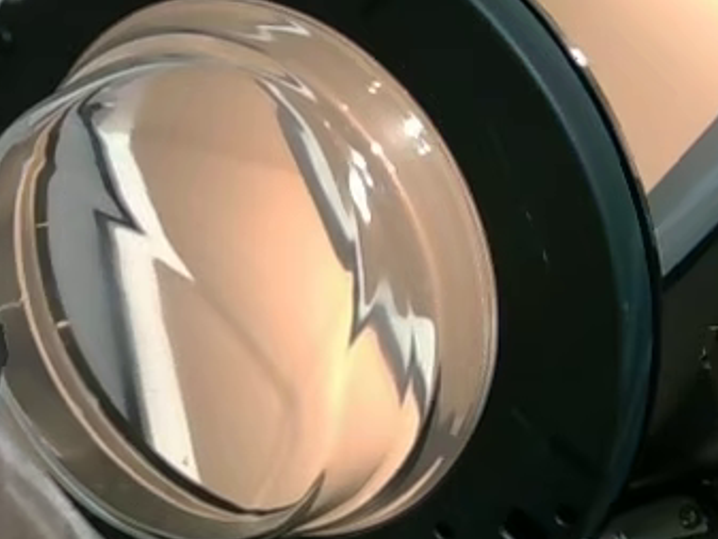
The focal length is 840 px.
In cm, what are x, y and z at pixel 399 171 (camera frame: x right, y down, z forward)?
(1.7, -4.2, 36.1)

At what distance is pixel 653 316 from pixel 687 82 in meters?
0.125

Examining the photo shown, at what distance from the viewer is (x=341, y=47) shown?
1.189ft

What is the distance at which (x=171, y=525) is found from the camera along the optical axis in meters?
0.411

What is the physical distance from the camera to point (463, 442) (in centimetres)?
39.9

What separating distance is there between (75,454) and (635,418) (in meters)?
0.276

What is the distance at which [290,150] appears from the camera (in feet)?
1.226

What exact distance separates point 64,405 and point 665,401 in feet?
0.990

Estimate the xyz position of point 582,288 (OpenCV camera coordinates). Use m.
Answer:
(0.091, 0.008, 0.355)

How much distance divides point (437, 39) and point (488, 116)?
0.038 m

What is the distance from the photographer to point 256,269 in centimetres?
39.7

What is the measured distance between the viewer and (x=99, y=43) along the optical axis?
42.0cm

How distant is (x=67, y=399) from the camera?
43.6 centimetres

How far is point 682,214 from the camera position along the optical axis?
0.386m

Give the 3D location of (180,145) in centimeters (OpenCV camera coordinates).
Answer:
(-8.6, -5.9, 39.4)

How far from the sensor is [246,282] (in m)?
0.401

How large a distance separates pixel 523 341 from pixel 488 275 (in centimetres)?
3.3
